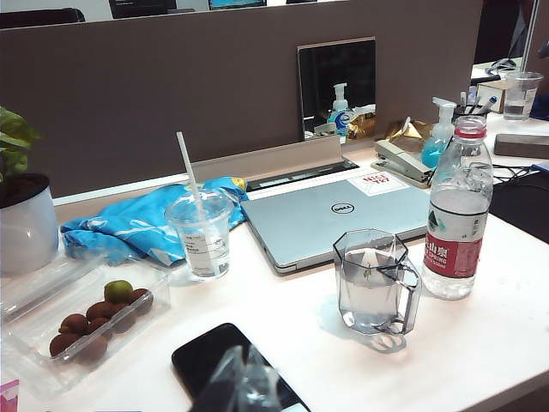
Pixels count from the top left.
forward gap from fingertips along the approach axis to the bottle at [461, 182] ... 32.7 cm
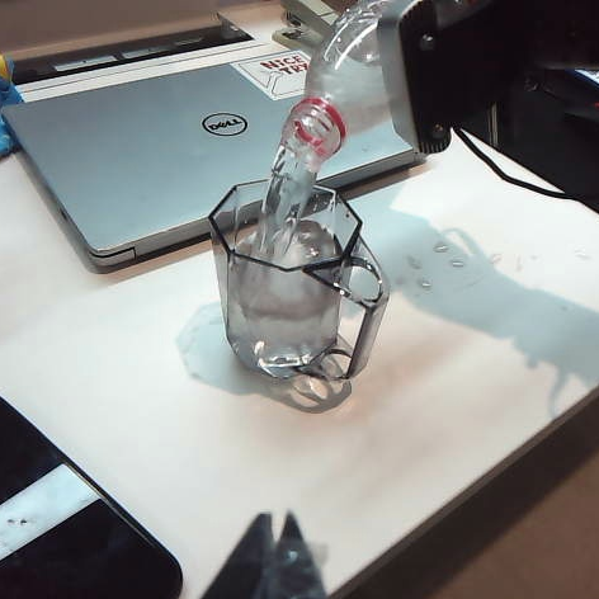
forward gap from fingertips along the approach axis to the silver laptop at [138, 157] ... 40.9 cm
